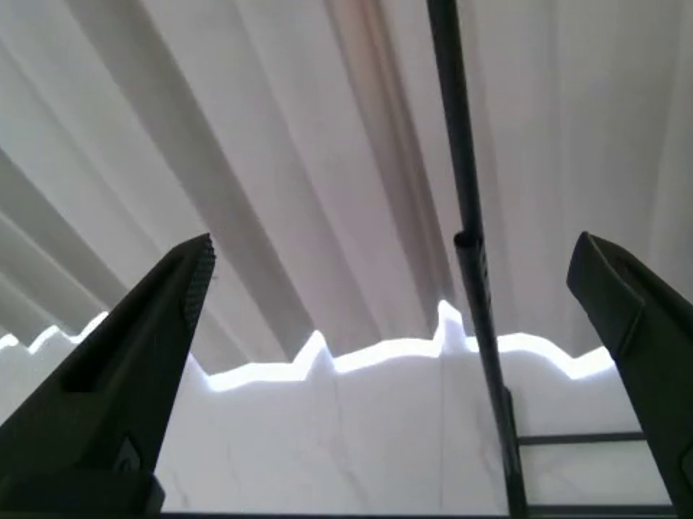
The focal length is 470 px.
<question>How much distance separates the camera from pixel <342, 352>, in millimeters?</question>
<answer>approximately 1208 mm</answer>
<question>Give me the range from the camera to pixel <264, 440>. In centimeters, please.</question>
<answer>approximately 113.0 cm</answer>
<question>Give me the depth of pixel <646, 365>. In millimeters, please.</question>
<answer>approximately 158 mm</answer>
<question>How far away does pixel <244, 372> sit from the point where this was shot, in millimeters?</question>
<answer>approximately 1258 mm</answer>
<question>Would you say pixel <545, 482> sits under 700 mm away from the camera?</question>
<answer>no</answer>
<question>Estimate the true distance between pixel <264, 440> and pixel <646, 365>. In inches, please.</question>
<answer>approximately 43.1 in</answer>
